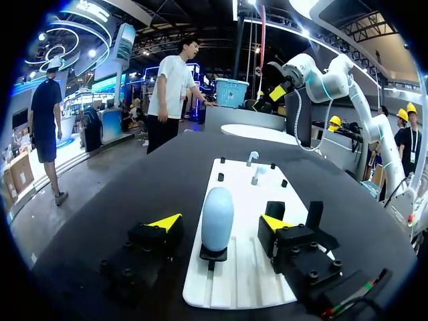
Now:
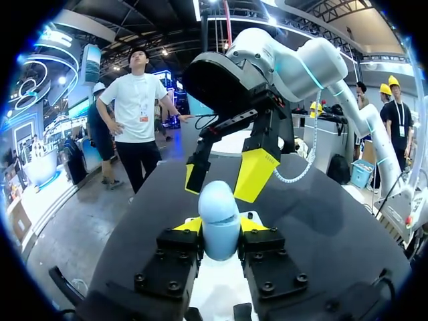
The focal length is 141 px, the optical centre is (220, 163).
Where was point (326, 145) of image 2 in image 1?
[339, 159]
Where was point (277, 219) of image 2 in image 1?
[295, 176]
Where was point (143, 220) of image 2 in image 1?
[171, 158]
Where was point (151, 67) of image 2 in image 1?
hidden
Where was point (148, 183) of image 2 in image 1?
[177, 140]
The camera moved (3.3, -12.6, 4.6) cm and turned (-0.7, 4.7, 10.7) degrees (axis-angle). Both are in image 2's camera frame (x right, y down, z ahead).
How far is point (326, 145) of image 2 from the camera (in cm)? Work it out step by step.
In image 1: (339, 159)
Lens distortion: too large to triangulate
Estimated depth: about 155.2 cm
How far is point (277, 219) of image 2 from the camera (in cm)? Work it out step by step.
In image 1: (295, 176)
Lens distortion: too large to triangulate
Estimated depth: about 27.1 cm
